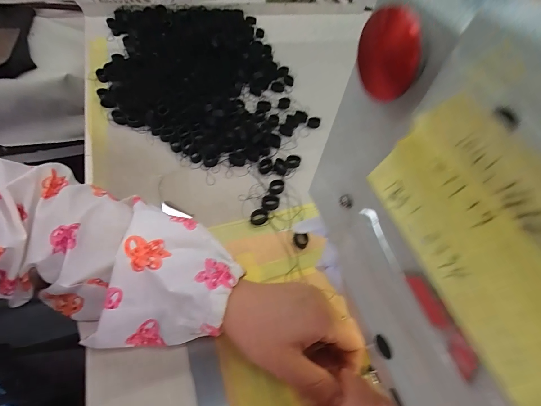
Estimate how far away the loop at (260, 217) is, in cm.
32.3
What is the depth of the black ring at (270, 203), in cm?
33.4
